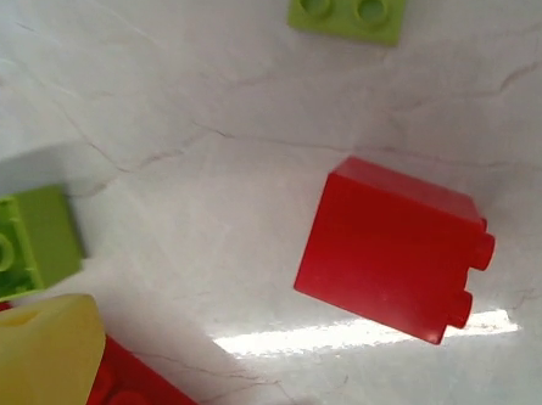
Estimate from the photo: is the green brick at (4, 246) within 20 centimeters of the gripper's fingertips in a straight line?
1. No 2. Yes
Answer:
2
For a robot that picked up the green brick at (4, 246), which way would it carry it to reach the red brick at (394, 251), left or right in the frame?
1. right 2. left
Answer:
1
